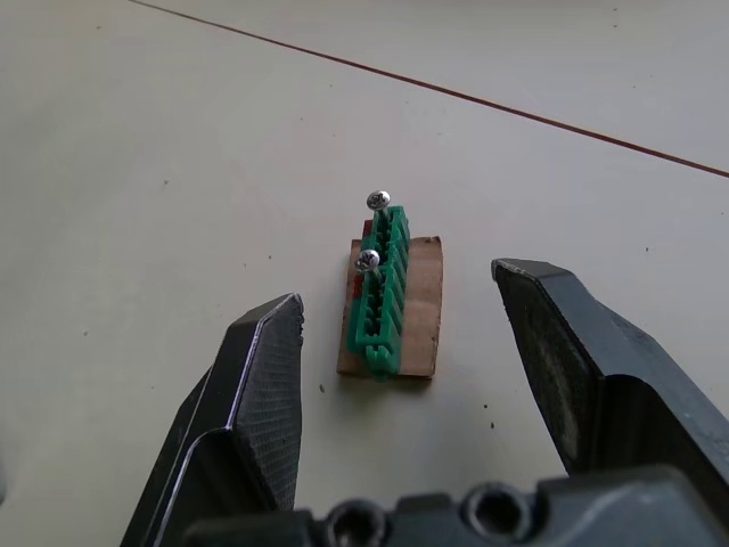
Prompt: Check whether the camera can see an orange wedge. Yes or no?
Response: no

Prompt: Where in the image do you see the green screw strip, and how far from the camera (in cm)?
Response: (378, 294), 10 centimeters

